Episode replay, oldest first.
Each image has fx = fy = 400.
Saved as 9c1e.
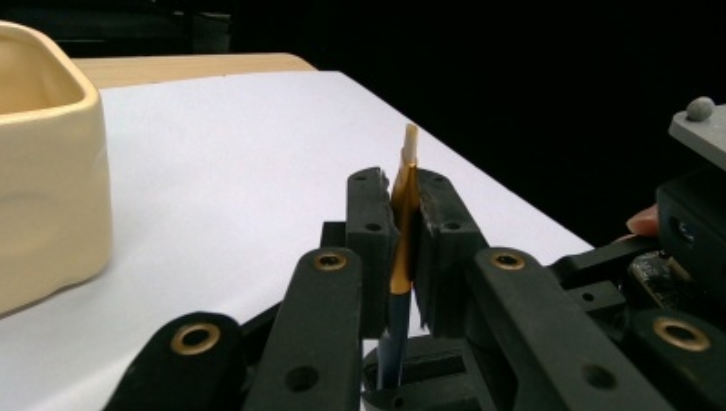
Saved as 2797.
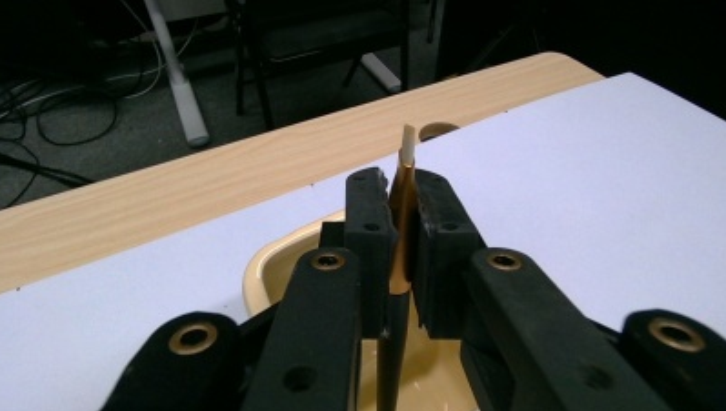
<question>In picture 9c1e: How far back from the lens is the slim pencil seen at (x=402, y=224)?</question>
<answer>0.097 metres</answer>
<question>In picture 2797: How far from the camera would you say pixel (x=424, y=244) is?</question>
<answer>0.085 metres</answer>
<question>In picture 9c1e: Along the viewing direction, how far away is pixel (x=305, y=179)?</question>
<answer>0.356 metres</answer>
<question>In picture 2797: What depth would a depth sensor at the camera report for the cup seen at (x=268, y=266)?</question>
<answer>0.134 metres</answer>
